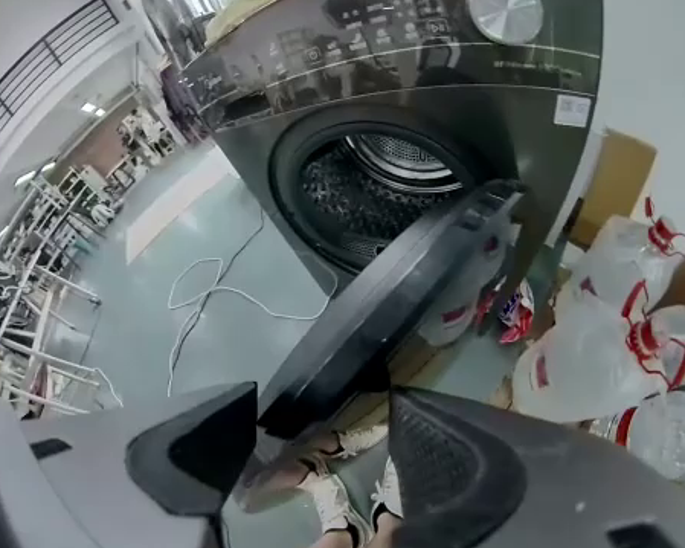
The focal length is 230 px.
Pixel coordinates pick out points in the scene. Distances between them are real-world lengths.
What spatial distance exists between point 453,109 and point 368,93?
4.07 inches

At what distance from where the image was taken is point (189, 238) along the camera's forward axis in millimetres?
1569

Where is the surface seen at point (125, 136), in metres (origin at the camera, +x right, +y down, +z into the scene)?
(-5.593, -3.654, 3.981)

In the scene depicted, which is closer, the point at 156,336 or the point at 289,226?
the point at 289,226

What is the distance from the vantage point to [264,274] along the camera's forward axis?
1.13 meters

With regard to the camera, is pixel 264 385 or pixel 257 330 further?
pixel 257 330

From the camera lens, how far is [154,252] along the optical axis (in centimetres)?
165.6

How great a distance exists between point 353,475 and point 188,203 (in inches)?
98.69

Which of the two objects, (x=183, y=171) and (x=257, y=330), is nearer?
(x=257, y=330)

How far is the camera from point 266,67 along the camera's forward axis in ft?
0.78

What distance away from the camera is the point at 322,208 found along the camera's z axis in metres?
0.58

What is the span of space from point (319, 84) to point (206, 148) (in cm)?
389.8

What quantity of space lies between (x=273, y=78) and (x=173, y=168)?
4351 millimetres

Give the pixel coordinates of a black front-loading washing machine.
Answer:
[441, 28]

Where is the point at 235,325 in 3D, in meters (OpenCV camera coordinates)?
(-0.498, 0.246, 0.999)

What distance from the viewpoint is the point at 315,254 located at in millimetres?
652

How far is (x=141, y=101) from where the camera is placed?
3383 mm

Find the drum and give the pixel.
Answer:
[379,182]

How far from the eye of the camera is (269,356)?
34.25 inches
